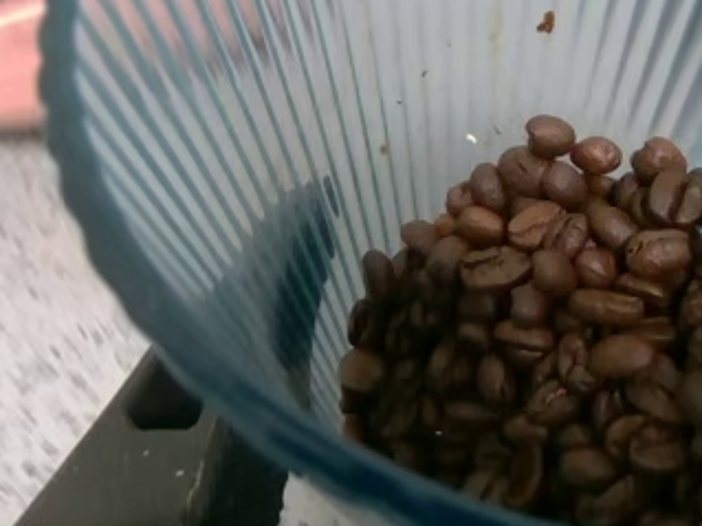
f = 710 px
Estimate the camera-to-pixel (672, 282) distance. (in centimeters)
10.5
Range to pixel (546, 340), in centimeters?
10.7
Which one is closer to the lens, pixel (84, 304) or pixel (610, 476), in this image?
pixel (610, 476)
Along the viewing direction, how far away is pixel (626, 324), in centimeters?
10.4
